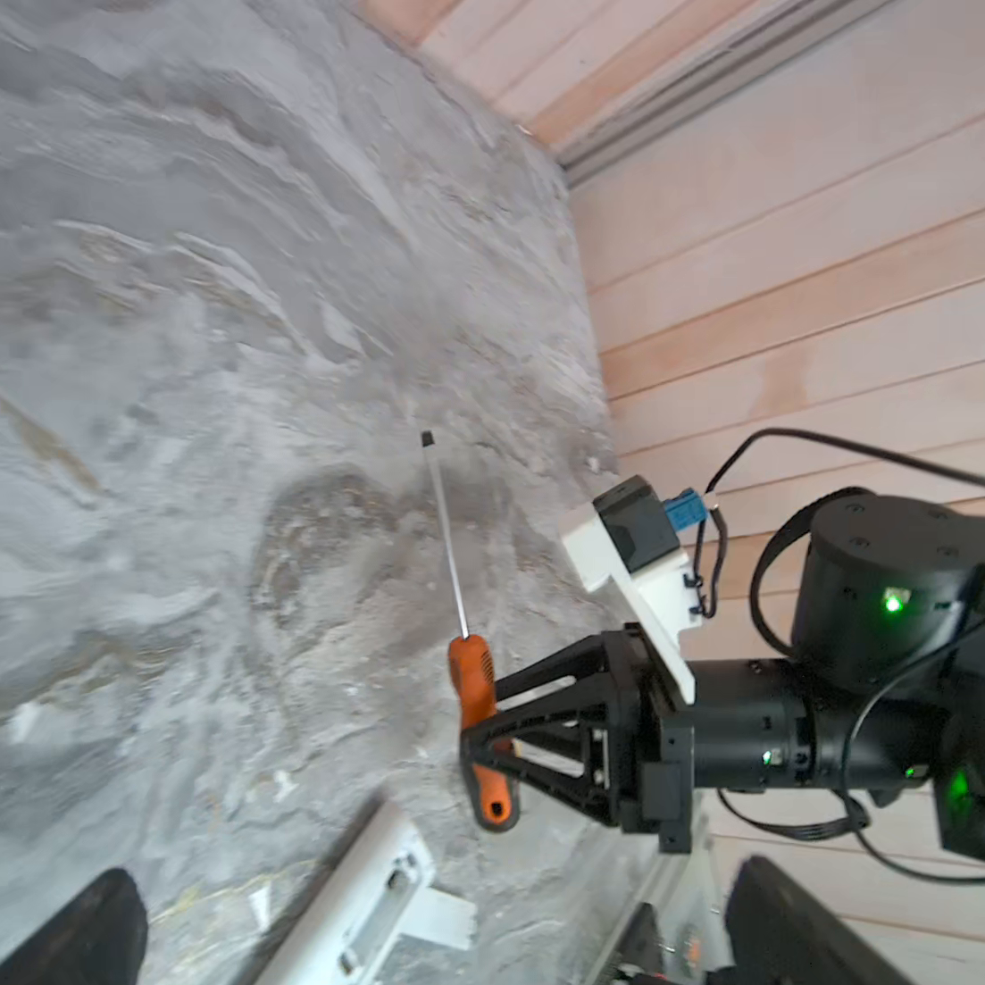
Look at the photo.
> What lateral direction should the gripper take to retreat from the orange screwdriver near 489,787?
left
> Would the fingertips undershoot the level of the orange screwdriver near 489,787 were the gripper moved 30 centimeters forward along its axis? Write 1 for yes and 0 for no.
0
